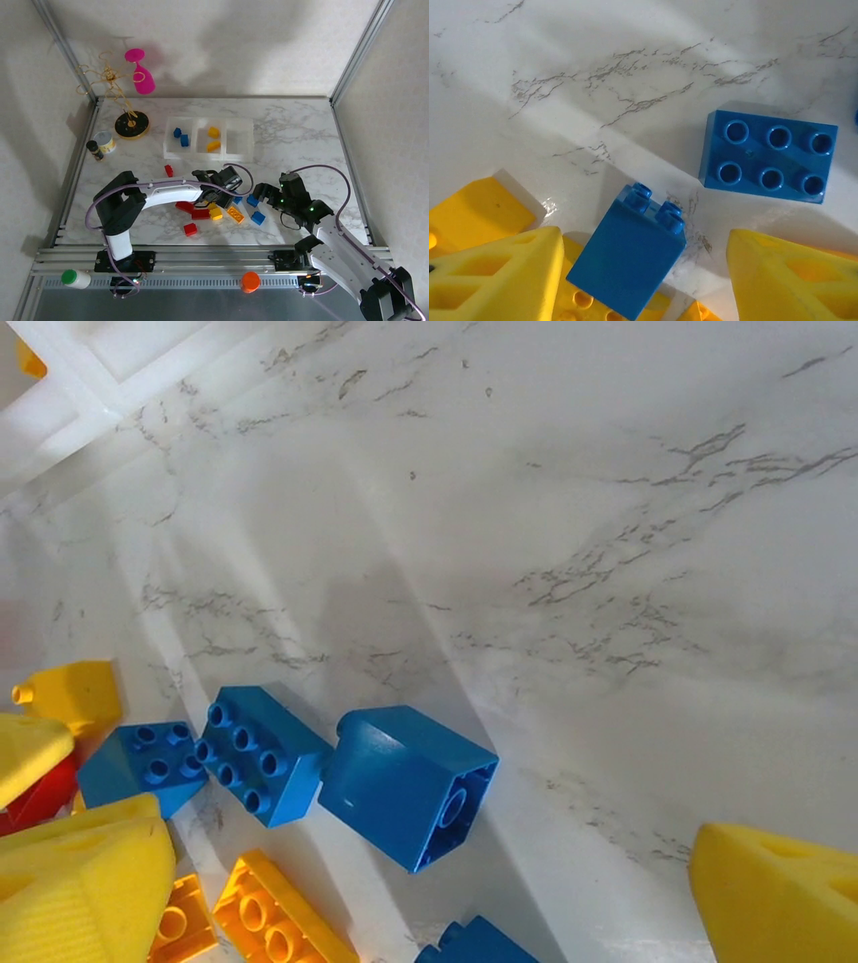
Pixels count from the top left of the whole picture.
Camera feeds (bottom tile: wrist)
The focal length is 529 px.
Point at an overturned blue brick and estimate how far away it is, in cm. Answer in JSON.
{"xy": [406, 784], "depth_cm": 14.5}
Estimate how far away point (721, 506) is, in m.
0.138
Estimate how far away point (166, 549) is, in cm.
25.4
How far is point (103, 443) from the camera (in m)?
0.286
